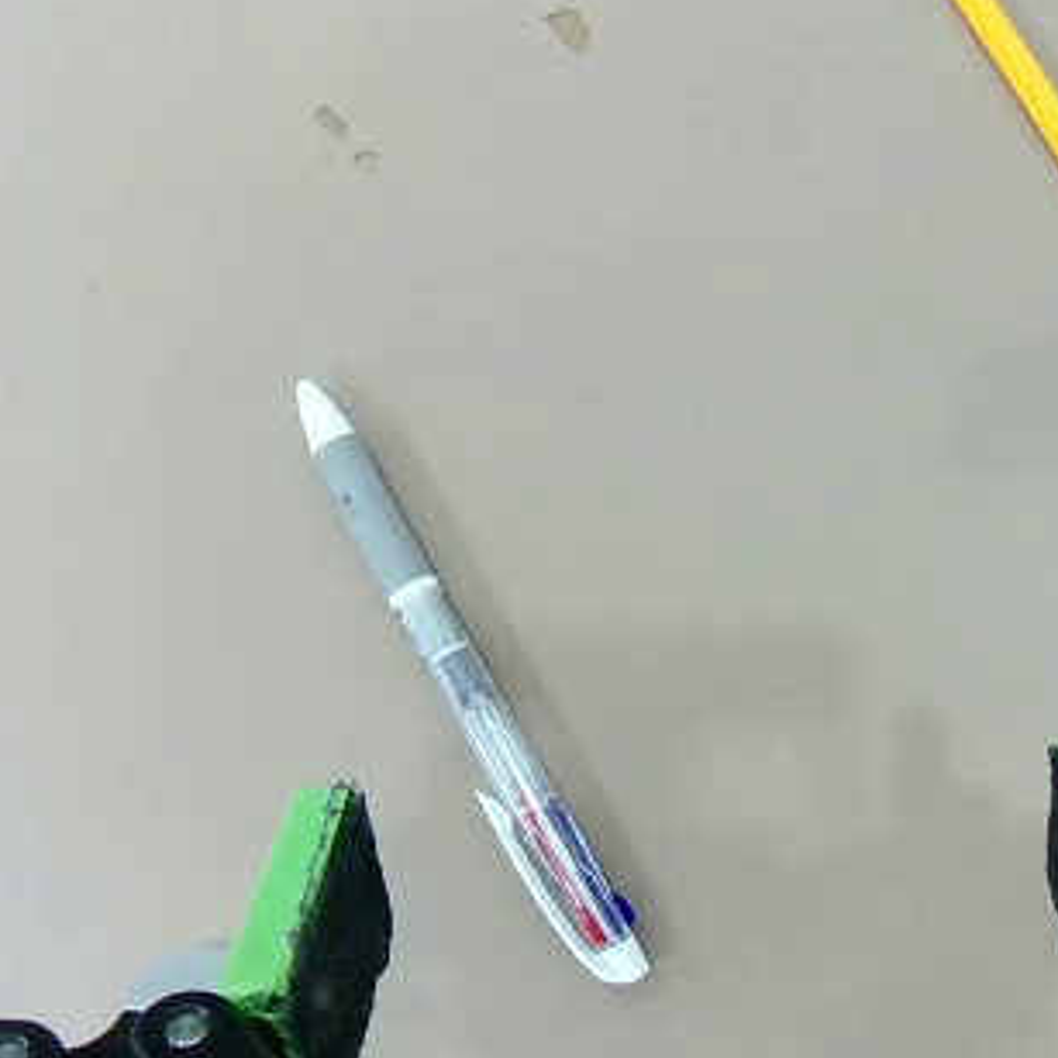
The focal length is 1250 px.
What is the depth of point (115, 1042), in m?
0.098
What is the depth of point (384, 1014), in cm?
25.3
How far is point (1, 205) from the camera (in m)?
0.291
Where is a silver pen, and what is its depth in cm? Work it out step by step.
Pixel: (460, 684)
Edges: (297, 406), (627, 984)
Apparent size = √((627 − 297)² + (984 − 406)²) = 666 px
Actual size ≈ 13.9 cm
Distance = focal length × actual size / apparent size = 1250 × 13.9 / 666 = 26.1 cm
